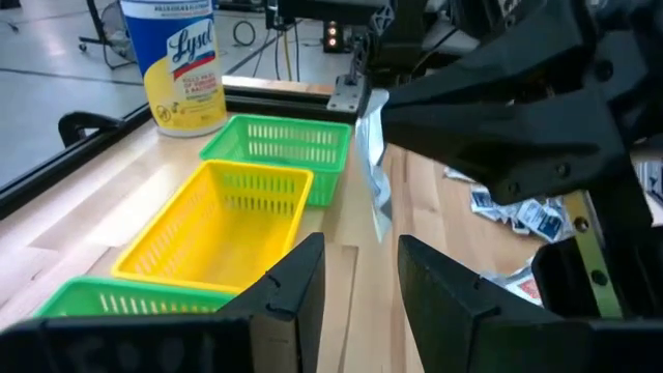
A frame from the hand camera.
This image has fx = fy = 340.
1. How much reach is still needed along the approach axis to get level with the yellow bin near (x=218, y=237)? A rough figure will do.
Approx. 20 cm.
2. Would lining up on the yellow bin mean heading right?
No.
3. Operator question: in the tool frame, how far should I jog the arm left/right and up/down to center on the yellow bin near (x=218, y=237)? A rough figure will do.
Left 13 cm / down 10 cm.
